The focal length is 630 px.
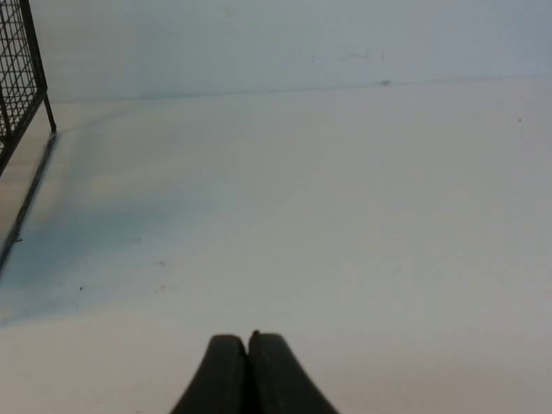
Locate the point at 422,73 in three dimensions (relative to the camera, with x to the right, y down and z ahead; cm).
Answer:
(13.3, -12.1, 59.0)

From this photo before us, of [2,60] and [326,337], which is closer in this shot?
[326,337]

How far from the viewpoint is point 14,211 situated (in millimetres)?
434

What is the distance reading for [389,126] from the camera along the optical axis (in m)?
0.531

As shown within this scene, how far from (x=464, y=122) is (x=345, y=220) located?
174mm

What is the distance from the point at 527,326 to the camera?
34.8cm

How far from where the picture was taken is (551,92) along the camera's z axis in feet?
1.900

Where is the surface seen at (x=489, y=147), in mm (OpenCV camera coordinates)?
(163, -46, 502)

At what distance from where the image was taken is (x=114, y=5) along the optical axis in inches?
20.23

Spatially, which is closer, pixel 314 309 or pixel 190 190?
pixel 314 309

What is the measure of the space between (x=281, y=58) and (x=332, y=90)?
0.059 meters

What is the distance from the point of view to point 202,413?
8.5cm

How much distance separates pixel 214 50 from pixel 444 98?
8.15 inches

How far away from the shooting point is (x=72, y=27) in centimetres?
52.2

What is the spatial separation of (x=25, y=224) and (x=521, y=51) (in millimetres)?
451

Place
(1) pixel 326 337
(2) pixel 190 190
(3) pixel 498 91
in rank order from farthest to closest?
1. (3) pixel 498 91
2. (2) pixel 190 190
3. (1) pixel 326 337

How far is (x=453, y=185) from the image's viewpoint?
462mm

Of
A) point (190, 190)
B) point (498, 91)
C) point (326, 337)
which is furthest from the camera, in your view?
point (498, 91)

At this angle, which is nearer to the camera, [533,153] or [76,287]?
[76,287]

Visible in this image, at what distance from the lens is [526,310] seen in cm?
35.8

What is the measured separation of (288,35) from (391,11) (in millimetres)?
89

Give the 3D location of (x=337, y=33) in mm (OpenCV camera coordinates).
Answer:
(52, -150, 554)

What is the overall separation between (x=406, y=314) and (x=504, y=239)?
98 mm
